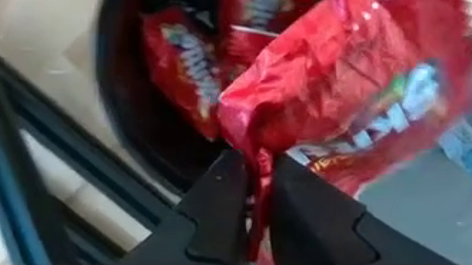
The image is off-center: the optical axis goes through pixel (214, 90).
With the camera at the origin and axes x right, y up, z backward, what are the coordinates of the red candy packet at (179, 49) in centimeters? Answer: (-1.9, 2.3, -25.8)
